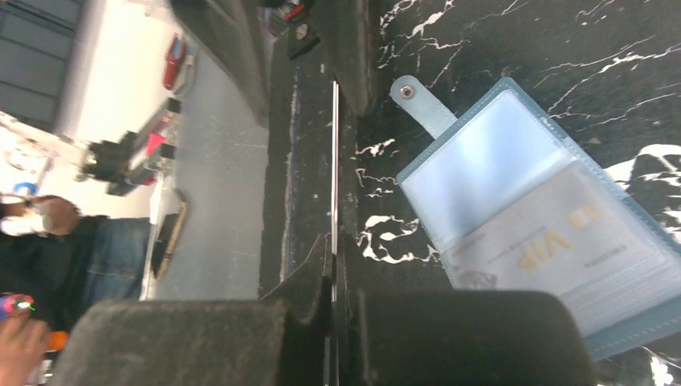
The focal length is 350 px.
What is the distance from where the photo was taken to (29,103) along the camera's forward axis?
5.725 ft

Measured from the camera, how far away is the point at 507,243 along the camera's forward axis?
194mm

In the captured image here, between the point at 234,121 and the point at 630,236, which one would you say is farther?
the point at 234,121

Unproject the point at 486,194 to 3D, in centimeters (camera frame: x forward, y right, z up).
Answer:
(21.6, 9.0, 0.2)

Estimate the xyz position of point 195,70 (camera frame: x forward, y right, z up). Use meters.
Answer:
(0.747, -0.314, 0.272)

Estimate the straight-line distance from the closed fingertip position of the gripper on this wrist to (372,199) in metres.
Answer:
0.15

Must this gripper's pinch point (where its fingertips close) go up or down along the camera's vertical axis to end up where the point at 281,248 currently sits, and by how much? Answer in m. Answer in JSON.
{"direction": "down", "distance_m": 0.037}

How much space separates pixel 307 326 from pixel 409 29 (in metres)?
0.31

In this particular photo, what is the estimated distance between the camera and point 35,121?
1.75 meters

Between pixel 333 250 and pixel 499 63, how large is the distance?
7.61 inches

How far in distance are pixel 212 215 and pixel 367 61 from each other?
1.472 ft

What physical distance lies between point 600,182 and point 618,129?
0.03m

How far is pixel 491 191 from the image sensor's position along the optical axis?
0.21 metres

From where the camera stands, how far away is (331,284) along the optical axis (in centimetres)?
8.9

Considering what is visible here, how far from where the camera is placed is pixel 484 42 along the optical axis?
0.814 feet

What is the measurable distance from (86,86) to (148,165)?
5.289 ft

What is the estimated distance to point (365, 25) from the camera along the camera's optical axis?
143 mm

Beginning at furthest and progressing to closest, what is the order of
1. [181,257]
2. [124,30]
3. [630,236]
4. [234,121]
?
[124,30], [181,257], [234,121], [630,236]

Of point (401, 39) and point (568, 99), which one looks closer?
point (568, 99)

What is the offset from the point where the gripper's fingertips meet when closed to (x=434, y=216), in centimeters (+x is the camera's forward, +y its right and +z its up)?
(8.9, 6.6, 0.5)

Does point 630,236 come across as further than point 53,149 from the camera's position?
No

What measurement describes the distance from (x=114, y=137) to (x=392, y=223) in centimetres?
220.7

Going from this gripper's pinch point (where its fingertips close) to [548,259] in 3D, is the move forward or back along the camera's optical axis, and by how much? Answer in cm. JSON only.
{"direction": "forward", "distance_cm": 2.6}

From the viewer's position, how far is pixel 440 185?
240mm

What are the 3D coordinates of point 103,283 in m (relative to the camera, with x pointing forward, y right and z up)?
(0.916, -0.630, -0.230)

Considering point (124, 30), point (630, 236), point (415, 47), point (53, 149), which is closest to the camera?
point (630, 236)

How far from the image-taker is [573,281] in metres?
0.16
